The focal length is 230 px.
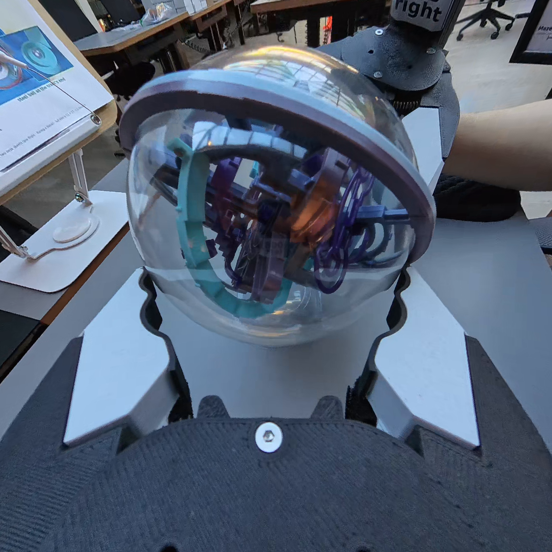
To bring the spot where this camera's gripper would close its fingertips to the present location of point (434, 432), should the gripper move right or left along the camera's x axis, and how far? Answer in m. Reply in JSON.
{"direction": "right", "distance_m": 0.038}

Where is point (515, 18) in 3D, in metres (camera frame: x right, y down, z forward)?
(2.966, -3.190, 2.870)

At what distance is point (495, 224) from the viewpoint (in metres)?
0.30

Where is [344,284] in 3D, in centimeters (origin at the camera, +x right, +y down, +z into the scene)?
(3.0, 0.4, 10.2)

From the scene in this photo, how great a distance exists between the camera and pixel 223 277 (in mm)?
100

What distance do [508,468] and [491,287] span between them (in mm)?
284

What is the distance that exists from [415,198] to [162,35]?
3032 millimetres

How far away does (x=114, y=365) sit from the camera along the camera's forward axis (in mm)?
70

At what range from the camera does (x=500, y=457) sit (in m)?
0.05

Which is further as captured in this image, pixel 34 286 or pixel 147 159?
pixel 34 286

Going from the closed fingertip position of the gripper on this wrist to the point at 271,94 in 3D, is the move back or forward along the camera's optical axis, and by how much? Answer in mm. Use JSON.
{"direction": "back", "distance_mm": 92}

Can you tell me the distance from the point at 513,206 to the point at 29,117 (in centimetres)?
60.5

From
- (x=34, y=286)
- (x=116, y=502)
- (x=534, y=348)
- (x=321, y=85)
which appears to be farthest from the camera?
(x=34, y=286)

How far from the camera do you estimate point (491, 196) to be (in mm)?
307

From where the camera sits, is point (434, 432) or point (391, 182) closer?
point (434, 432)

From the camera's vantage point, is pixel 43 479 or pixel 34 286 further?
pixel 34 286

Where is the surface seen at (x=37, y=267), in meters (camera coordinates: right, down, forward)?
(-0.377, -0.014, 0.366)

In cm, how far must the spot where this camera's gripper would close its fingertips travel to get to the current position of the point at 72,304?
33.1

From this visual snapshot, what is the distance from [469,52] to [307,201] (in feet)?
13.94

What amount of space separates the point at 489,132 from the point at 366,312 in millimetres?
233

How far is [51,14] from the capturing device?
74.06 inches

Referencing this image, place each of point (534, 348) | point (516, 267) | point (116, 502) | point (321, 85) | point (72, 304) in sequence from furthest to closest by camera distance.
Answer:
point (72, 304), point (516, 267), point (534, 348), point (321, 85), point (116, 502)

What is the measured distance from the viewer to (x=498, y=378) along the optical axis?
66mm

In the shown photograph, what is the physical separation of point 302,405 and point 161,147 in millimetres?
223

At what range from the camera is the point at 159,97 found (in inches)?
2.73

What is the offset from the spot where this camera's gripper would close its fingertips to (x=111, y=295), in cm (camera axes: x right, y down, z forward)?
(-22.7, 4.1, 16.8)

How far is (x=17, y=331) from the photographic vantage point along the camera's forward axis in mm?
306
